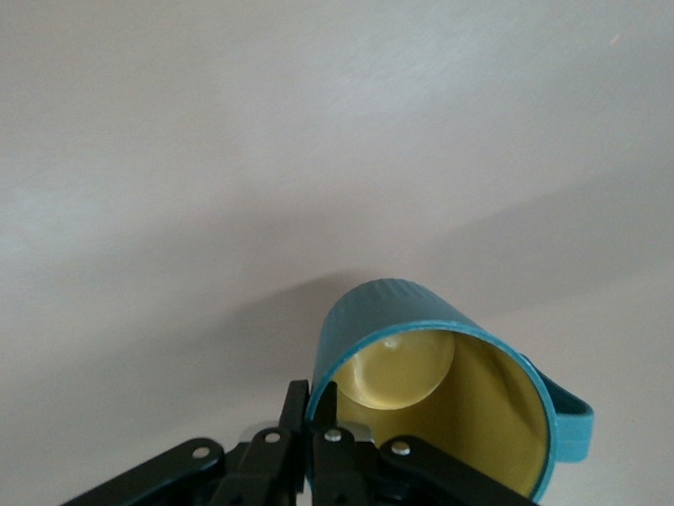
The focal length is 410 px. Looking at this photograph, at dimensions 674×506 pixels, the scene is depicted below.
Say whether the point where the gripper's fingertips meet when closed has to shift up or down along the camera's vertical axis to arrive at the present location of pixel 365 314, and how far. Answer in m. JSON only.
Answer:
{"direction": "up", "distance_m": 0.037}

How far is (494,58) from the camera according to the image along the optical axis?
0.890 feet

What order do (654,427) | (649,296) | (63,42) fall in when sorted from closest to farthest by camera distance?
(63,42), (649,296), (654,427)

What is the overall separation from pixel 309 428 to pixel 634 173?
11.84 inches

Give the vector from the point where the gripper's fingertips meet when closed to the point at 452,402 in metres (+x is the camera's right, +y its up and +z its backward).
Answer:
(0.065, -0.011, -0.032)

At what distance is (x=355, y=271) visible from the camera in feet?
1.010

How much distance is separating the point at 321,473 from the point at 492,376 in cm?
10.5

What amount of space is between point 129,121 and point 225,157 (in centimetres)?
6.9

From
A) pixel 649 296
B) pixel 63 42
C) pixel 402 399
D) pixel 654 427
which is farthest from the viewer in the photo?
pixel 654 427

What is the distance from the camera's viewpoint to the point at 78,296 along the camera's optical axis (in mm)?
308

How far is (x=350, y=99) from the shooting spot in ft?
0.906

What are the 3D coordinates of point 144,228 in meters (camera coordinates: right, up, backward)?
(-0.142, 0.019, -0.296)

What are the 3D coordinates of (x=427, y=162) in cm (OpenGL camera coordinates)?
(6.2, 6.5, -28.8)

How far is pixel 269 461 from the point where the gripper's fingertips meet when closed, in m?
0.059

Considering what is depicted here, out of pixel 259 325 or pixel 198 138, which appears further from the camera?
pixel 259 325

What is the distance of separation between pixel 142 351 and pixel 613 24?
1.349ft

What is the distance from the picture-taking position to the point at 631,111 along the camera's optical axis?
0.925 feet

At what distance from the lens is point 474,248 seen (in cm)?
30.5

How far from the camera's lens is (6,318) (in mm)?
311

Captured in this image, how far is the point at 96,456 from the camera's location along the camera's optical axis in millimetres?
346

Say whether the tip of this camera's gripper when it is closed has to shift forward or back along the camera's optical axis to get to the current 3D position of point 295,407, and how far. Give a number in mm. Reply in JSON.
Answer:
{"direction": "back", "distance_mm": 26}

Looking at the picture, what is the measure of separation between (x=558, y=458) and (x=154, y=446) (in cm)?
31.9

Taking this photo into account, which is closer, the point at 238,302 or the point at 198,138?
the point at 198,138

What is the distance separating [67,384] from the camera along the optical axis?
1.073 feet

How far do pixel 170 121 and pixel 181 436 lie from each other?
254 mm

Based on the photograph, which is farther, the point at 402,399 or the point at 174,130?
the point at 174,130

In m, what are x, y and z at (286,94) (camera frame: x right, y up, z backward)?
(-0.035, 0.108, -0.274)
